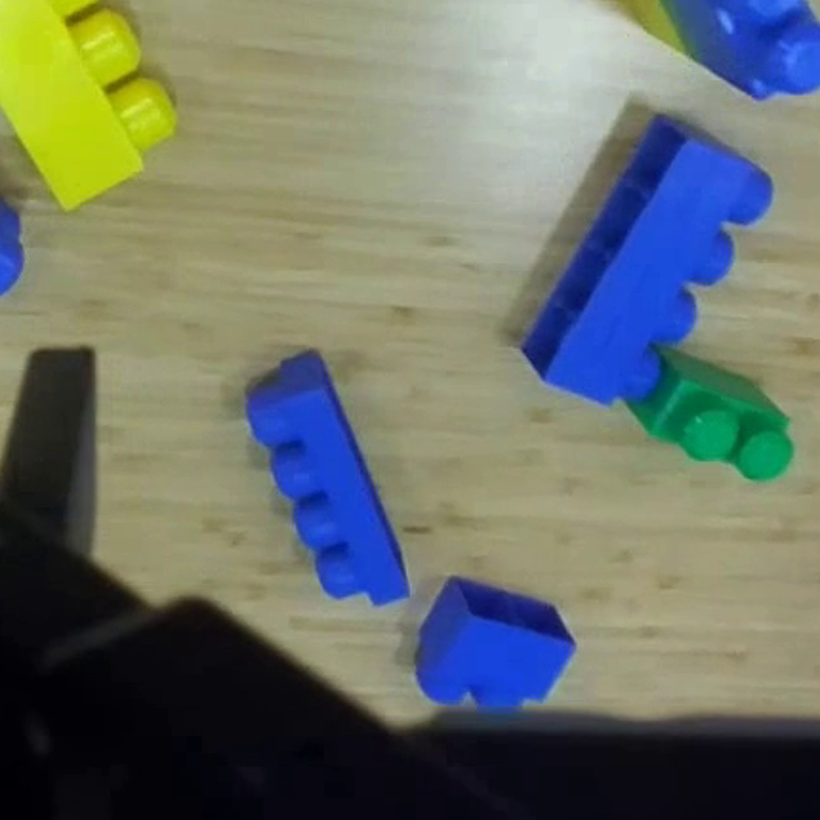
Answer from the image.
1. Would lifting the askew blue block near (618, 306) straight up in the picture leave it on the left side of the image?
No.
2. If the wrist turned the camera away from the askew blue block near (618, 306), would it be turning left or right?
Left.
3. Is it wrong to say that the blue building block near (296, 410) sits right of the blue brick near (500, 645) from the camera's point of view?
Yes.
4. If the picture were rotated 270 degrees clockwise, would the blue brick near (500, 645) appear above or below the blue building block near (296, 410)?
Above.
